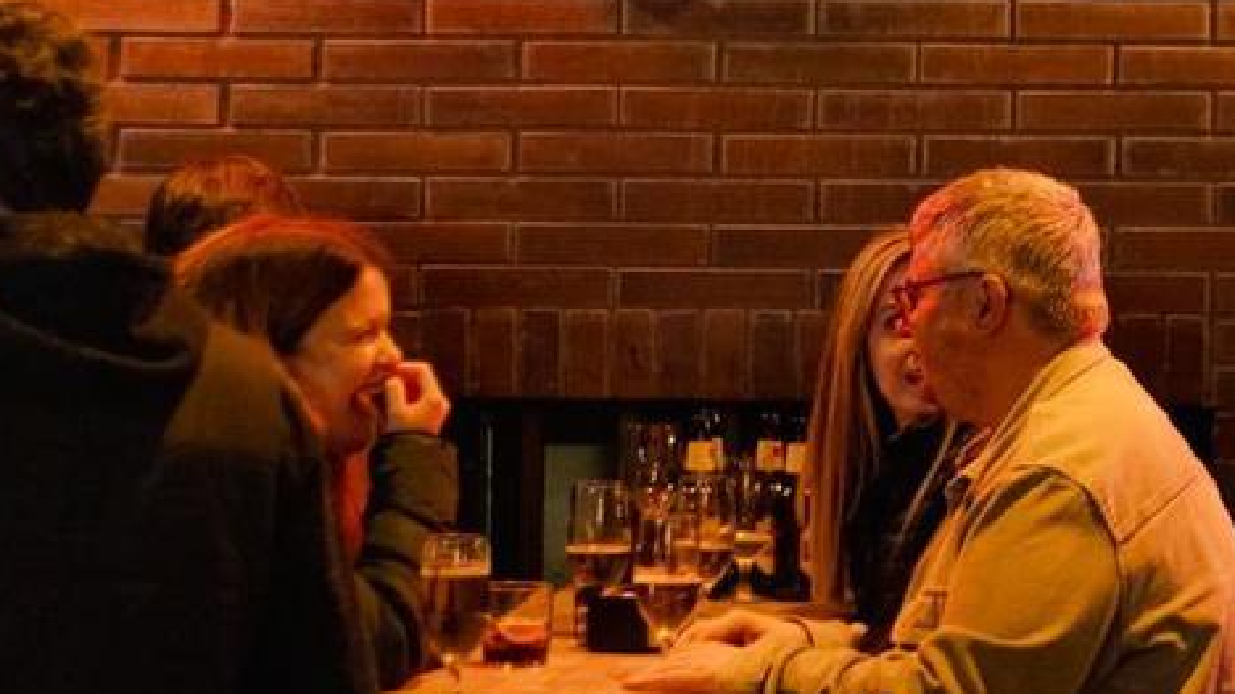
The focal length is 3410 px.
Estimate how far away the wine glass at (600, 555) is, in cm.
580.5
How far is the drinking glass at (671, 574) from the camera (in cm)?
575.8
